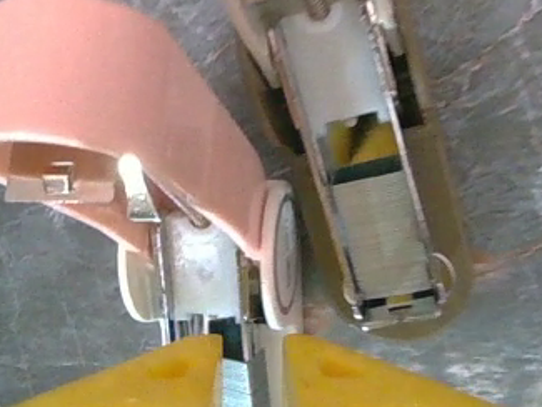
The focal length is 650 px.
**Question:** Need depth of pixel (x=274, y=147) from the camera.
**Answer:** Around 12.7cm.

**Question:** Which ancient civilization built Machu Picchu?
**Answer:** The Inca built Machu Picchu.

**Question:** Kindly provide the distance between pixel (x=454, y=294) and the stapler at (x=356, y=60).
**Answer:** Around 4.7cm.

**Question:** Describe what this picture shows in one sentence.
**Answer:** Two opened staplers, one with a pink top, lie on a grey marbled surface, with yellow gripper fingers at the bottom of the view.

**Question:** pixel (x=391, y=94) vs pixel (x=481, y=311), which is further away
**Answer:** Pixel (x=481, y=311).

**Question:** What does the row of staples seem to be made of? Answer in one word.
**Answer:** Metal

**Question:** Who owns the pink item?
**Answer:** Can't tell from the photo.

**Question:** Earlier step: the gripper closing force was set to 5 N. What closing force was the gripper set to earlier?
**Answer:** 5 N

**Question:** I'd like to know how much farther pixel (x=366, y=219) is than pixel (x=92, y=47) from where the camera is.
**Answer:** Around 4.7cm.

